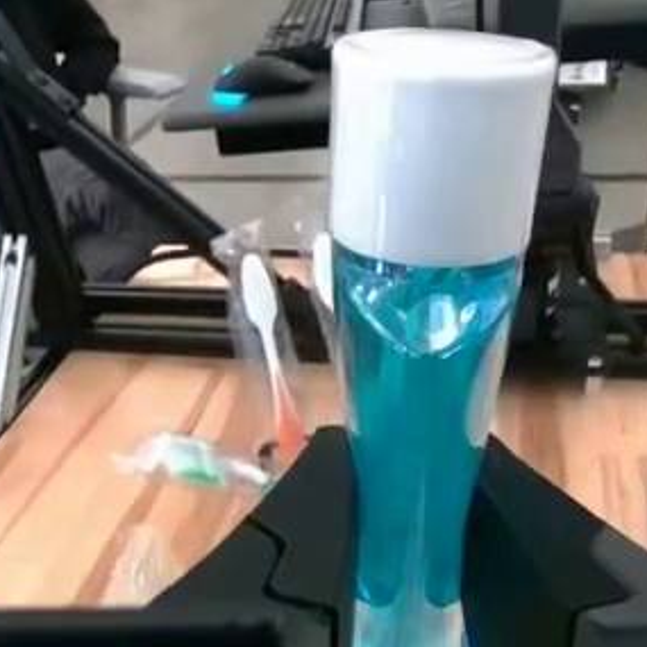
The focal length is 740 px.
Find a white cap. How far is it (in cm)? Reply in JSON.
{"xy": [441, 91], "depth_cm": 6.5}
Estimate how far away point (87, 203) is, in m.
1.21
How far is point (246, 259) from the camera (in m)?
0.32
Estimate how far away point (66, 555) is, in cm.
43.5
